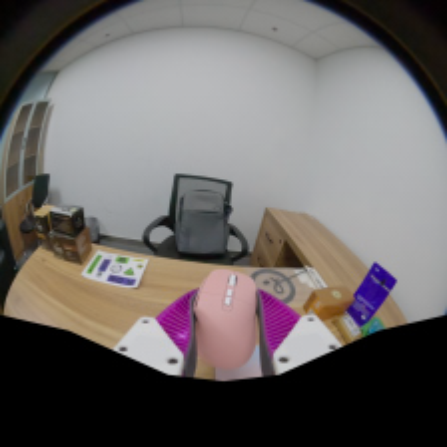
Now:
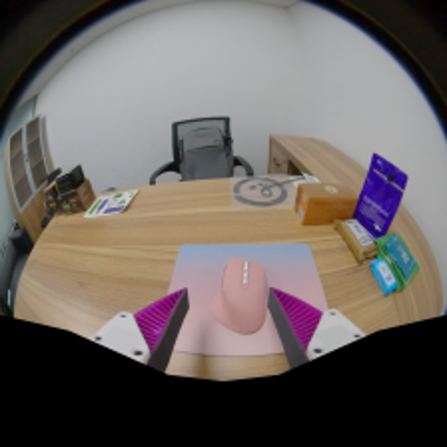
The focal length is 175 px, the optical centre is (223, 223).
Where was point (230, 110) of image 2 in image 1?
[230, 172]
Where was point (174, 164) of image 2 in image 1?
[169, 219]
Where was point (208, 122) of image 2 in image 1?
[211, 184]
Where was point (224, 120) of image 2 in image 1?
[226, 185]
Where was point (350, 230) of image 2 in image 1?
[344, 324]
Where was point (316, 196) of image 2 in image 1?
[327, 304]
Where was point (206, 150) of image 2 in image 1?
[205, 215]
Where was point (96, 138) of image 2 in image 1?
[91, 159]
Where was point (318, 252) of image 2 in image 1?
hidden
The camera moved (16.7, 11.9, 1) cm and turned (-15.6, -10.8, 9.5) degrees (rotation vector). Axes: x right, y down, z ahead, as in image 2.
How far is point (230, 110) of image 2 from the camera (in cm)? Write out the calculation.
Same point in image 1: (230, 172)
Lens distortion: too large to triangulate
Depth ~ 133.8 cm
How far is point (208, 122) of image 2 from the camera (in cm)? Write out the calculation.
Same point in image 1: (211, 184)
Lens distortion: too large to triangulate
Depth ~ 109.5 cm
